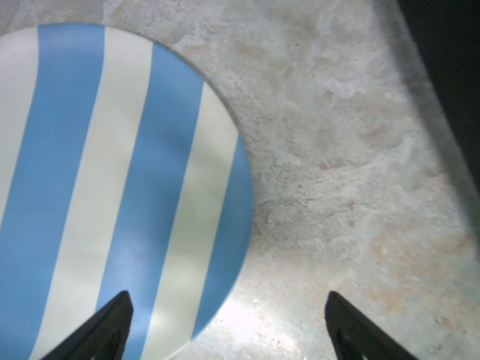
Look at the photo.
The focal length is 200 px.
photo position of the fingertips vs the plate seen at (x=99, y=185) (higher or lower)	Lower
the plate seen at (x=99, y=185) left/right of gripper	Left
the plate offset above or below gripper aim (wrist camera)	2.8 centimetres up
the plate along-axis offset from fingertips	5.8 centimetres
